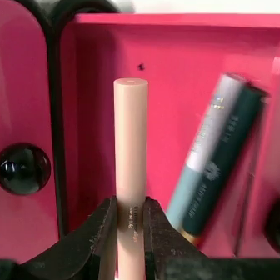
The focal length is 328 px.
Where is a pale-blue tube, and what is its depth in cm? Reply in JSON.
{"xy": [206, 155], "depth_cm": 17.5}
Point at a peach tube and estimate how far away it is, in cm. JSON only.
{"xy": [130, 164], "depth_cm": 12.5}
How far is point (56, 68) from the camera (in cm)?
19.3
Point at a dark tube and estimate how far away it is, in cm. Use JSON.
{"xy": [233, 152], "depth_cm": 16.7}
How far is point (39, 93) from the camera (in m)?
0.187
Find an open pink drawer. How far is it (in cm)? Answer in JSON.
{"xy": [161, 55], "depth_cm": 19.8}
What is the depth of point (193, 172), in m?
0.182
